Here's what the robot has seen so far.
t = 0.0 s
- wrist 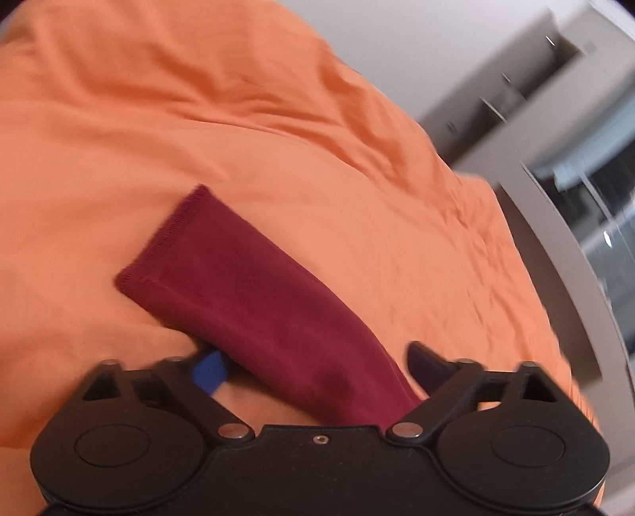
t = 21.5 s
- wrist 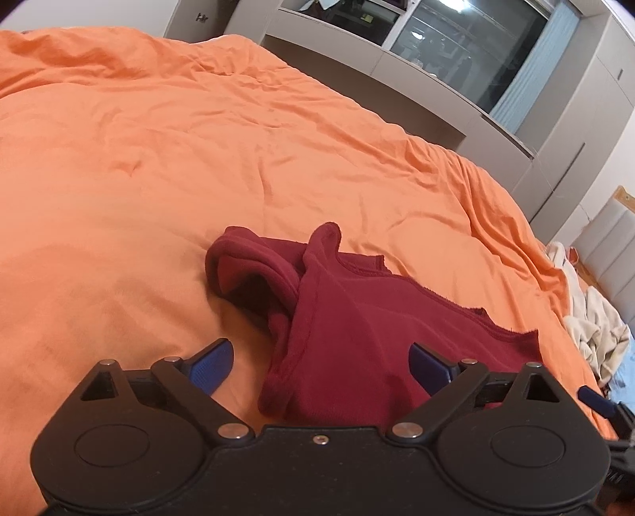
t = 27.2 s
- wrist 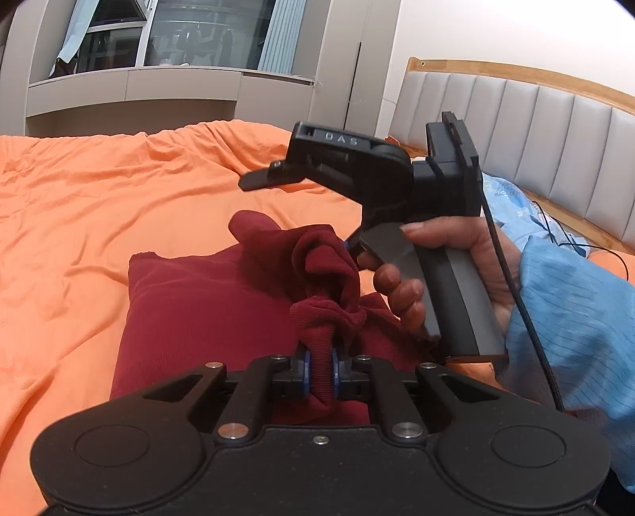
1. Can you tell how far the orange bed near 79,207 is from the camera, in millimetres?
449 mm
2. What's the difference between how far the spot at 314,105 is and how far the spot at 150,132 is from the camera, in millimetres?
256 mm
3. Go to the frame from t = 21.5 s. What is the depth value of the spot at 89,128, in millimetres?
276 mm
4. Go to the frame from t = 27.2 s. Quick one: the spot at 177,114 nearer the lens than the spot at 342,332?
No
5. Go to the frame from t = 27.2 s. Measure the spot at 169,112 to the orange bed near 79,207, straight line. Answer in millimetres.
1363 mm
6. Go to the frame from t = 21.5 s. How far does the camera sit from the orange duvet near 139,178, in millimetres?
277 mm
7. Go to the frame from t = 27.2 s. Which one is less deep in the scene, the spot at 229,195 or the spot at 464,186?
The spot at 464,186
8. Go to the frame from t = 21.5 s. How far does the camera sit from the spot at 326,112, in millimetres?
863 mm
